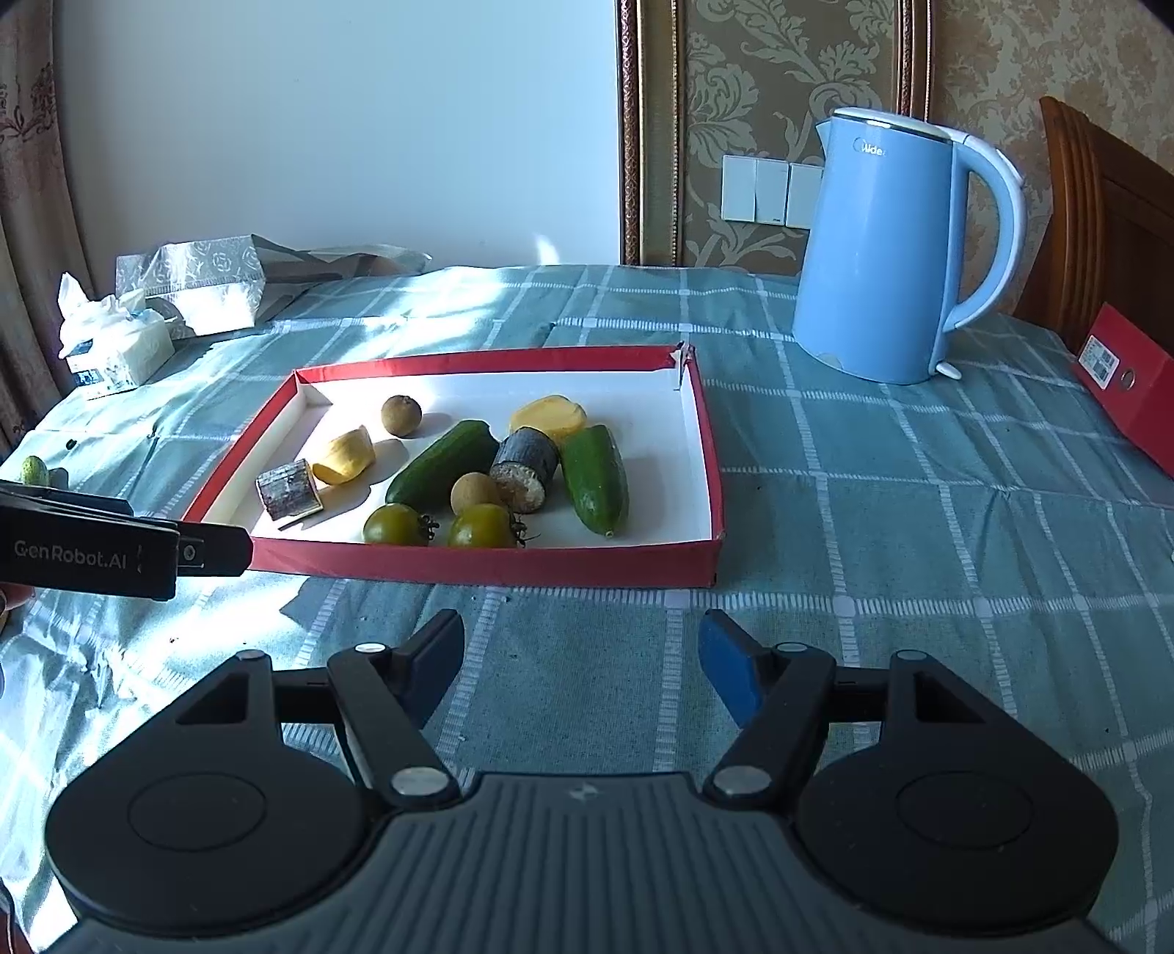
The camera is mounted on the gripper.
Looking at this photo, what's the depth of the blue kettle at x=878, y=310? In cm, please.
I'd say 39.5 cm.

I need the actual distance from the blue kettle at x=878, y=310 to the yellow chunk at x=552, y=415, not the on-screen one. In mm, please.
That's roughly 292 mm.

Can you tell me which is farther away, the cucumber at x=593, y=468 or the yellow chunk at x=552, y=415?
Farther: the yellow chunk

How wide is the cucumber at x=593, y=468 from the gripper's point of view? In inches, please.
Somewhere near 1.2 in.

